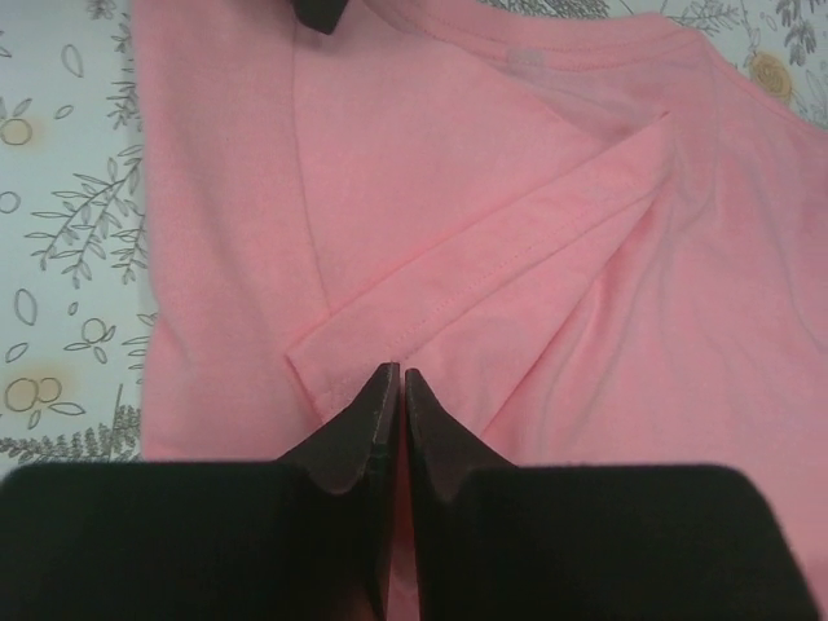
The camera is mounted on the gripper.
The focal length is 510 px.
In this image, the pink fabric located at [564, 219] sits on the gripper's right.
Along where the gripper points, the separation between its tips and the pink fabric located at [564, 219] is 65 mm.
